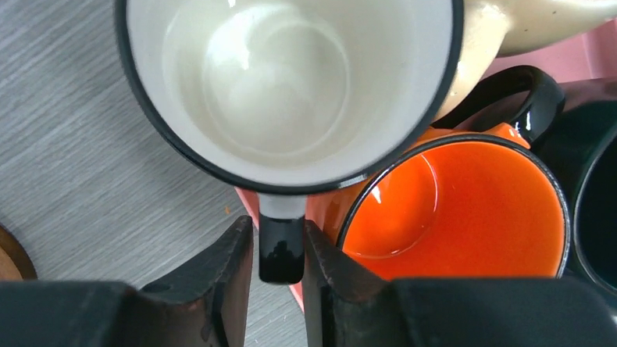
the white mug at (289, 84) vs the beige mug at (516, 23) gripper proximity: The white mug.
